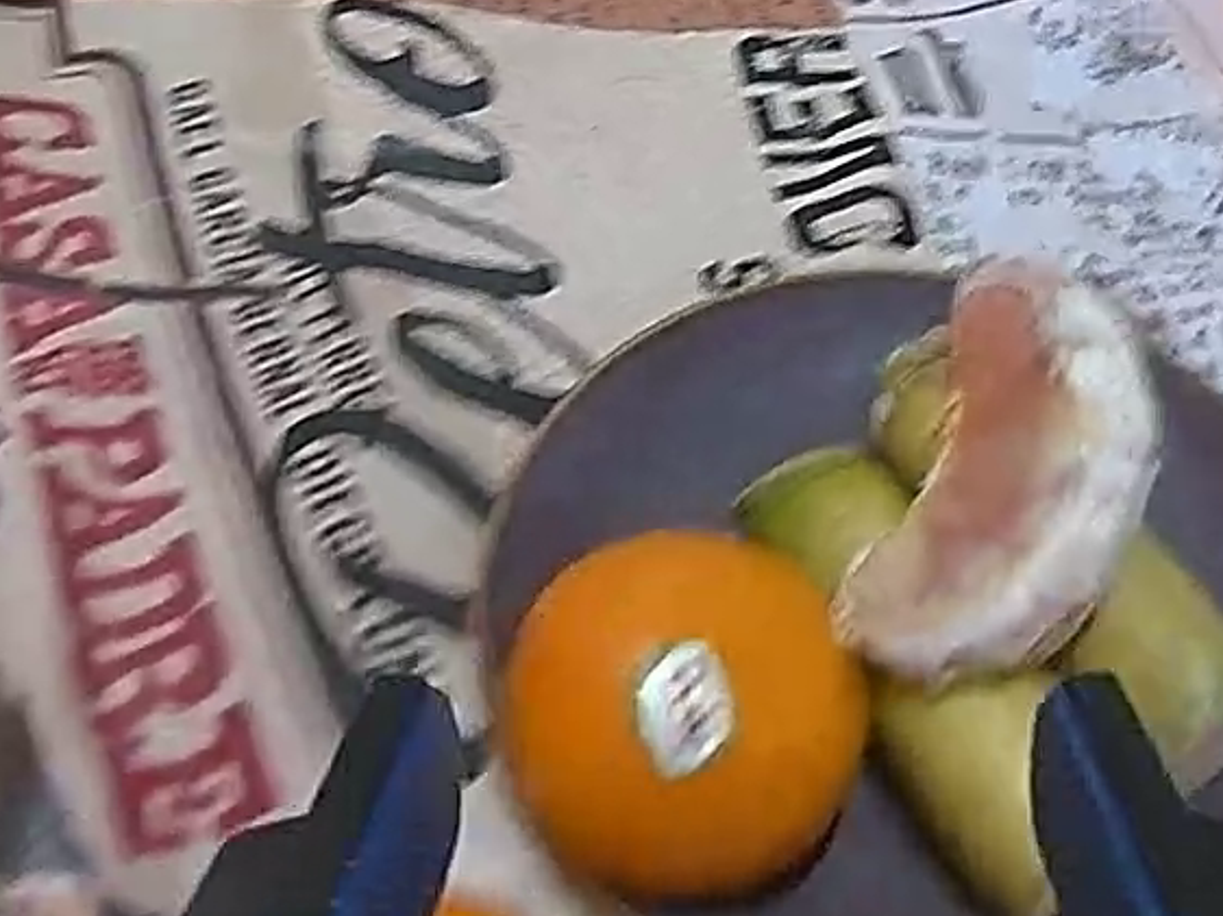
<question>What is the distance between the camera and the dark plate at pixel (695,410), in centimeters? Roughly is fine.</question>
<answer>Approx. 31 cm</answer>
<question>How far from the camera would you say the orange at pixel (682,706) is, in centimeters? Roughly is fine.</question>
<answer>Approx. 21 cm</answer>
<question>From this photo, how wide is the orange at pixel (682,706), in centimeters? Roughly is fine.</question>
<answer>Approx. 6 cm</answer>
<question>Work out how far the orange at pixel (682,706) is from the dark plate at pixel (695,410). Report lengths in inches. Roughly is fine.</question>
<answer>Approx. 4 in</answer>
